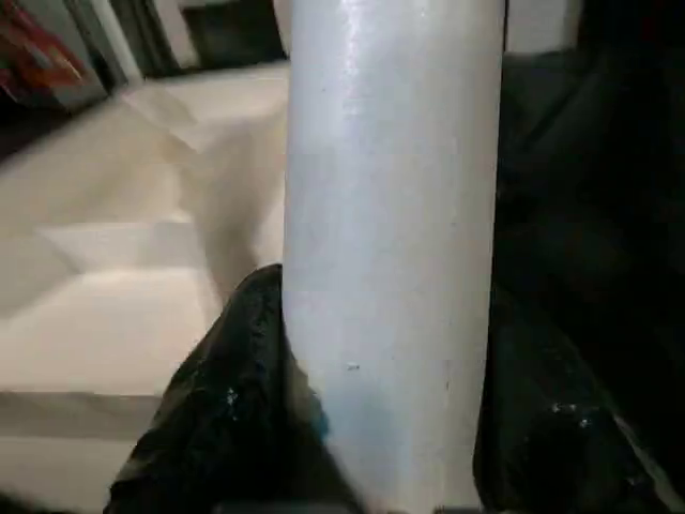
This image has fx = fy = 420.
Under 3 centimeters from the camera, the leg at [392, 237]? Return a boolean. False
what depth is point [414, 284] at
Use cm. I'd estimate 7.1 centimeters.
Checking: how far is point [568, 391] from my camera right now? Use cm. About 6.5 centimeters.
